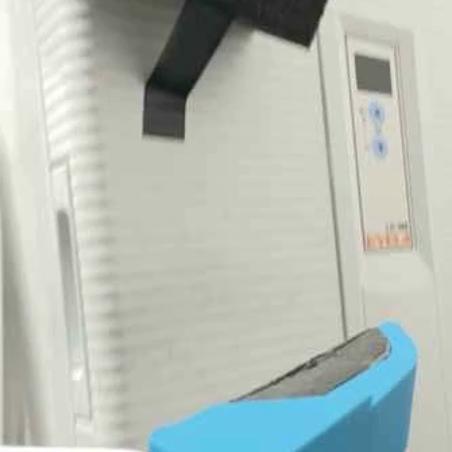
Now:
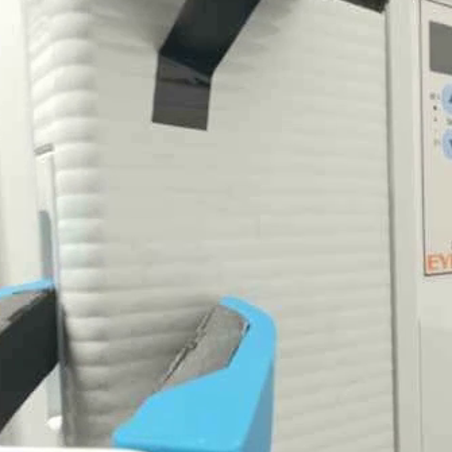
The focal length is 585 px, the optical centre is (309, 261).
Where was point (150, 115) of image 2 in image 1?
[141, 132]
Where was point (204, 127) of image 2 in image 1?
[182, 140]
